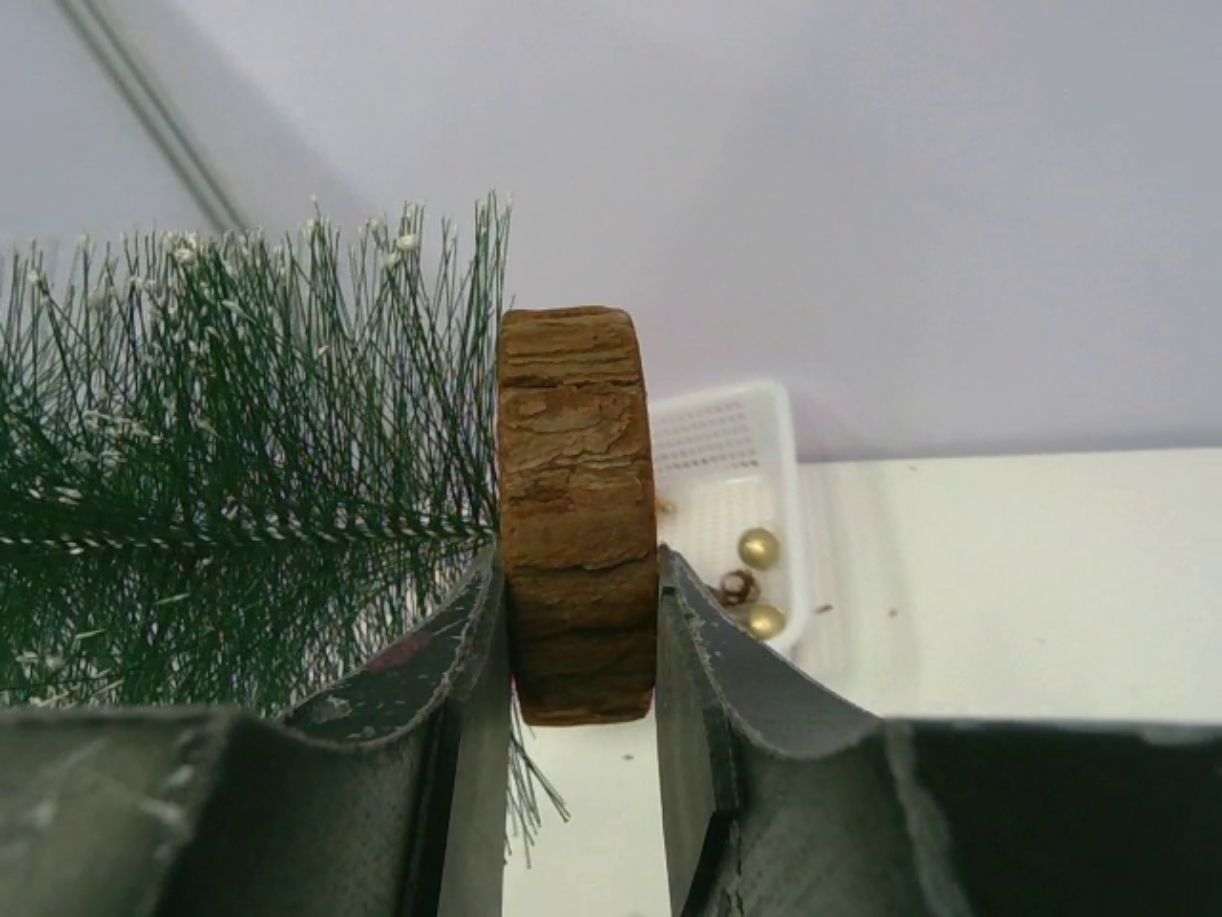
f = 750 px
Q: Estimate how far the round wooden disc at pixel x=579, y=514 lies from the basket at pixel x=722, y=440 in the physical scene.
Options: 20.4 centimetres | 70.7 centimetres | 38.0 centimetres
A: 70.7 centimetres
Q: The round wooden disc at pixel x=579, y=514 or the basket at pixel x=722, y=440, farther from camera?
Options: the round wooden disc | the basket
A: the basket
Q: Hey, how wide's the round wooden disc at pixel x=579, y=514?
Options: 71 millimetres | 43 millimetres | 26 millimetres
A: 26 millimetres
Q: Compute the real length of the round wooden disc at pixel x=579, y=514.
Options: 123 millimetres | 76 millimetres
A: 76 millimetres
